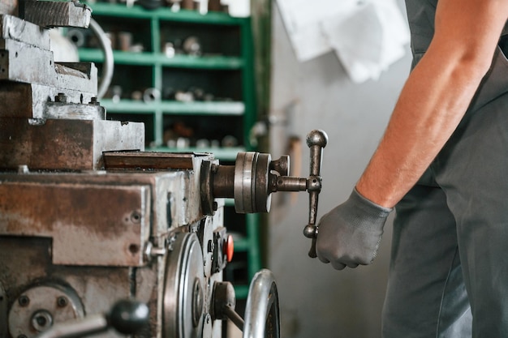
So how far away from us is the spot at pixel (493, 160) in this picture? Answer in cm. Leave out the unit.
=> 126.3
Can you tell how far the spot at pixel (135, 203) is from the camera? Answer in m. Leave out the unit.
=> 1.118
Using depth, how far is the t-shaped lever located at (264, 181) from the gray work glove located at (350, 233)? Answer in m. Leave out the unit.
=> 0.143
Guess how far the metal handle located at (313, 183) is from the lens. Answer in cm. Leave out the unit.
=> 130.5
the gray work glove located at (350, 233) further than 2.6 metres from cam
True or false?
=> false
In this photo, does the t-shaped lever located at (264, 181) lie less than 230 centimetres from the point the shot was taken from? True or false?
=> true
